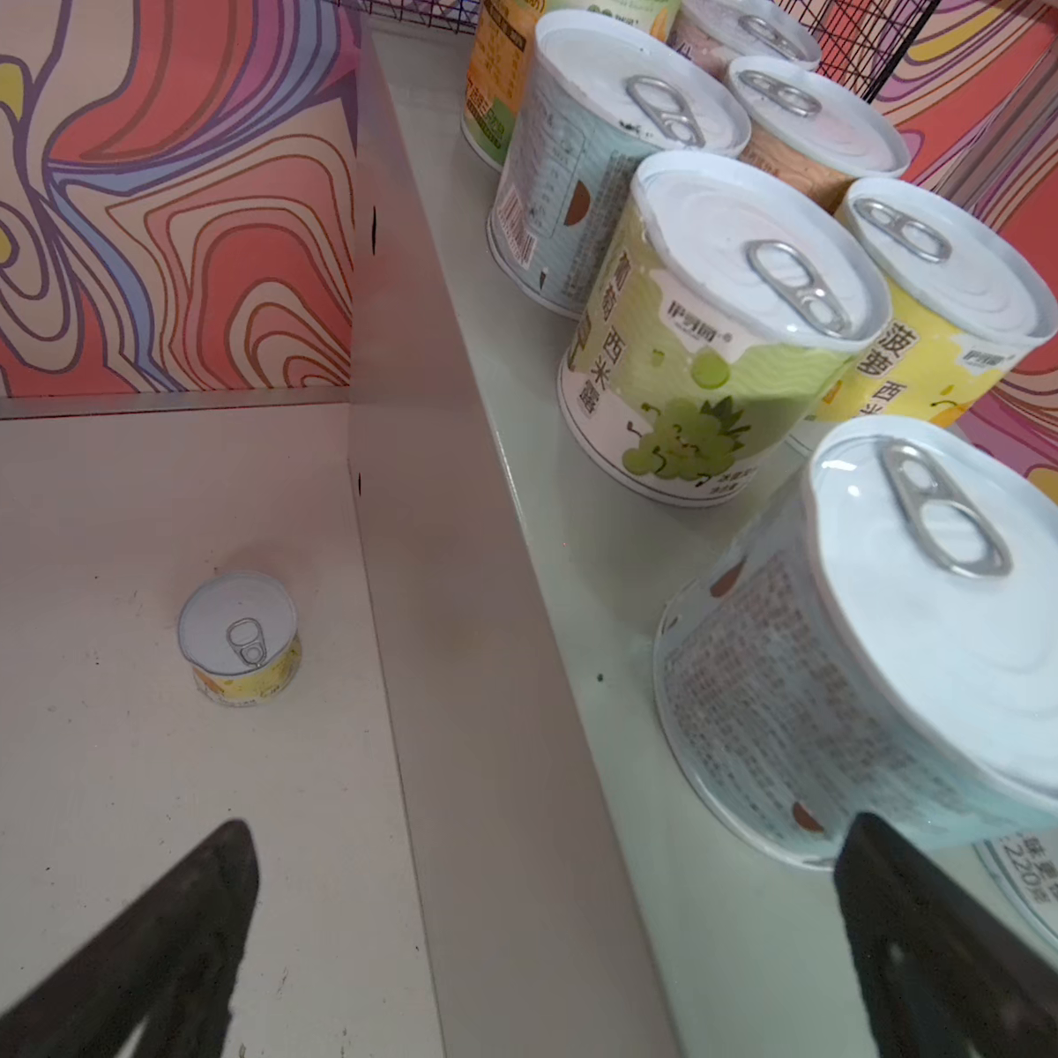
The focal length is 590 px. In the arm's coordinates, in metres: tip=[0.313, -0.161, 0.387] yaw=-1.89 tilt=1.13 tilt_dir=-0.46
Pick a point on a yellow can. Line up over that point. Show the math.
Yellow can: at (975, 310)
Going straight down, the gripper lands at: (363, 963)
Offset right in the picture ≈ 0.126 m
Offset up in the picture ≈ 0.138 m
Picture right, in the arm's axes = (cos(yaw), sin(yaw)) = (cos(-1.89), sin(-1.89)) = (-0.314, -0.949)
Picture up, in the arm's axes = (-sin(yaw), cos(yaw)) = (0.949, -0.314)
Move = offset right · picture right + offset up · picture up = 0.126 · (-0.314, -0.949) + 0.138 · (0.949, -0.314) = (0.091, -0.163) m
New position = tip + move = (0.313, -0.161) + (0.091, -0.163) = (0.404, -0.324) m
Distance to move = √(0.091² + (-0.163)²) = 0.187 m
Already lined up (within 0.02 m)? 0.187 ≥ 0.02, so no
